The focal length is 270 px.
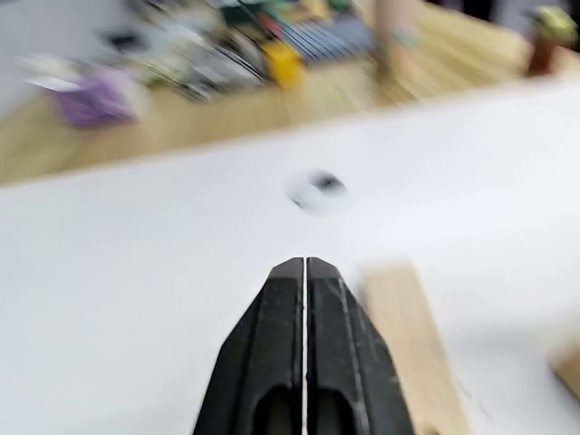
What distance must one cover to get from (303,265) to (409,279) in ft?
0.39

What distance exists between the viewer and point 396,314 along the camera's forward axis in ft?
0.54

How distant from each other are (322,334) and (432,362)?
0.11m

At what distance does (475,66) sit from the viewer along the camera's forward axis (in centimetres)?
44.8

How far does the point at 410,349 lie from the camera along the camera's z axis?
0.15 meters

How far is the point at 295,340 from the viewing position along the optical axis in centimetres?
6.2

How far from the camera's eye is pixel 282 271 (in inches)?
3.23

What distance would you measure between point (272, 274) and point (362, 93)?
1.438 ft

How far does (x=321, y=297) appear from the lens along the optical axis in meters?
0.07

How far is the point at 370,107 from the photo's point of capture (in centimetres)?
40.3

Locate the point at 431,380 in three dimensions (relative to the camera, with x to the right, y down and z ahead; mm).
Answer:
(69, 73, 142)

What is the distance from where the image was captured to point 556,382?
14.7 cm

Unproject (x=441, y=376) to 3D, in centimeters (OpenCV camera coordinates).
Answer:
(7.4, 7.1, 14.2)

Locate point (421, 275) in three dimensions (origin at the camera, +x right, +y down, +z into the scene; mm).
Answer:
(90, 26, 200)

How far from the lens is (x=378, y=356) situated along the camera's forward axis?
59 millimetres

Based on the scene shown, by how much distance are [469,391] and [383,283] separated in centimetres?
7.3
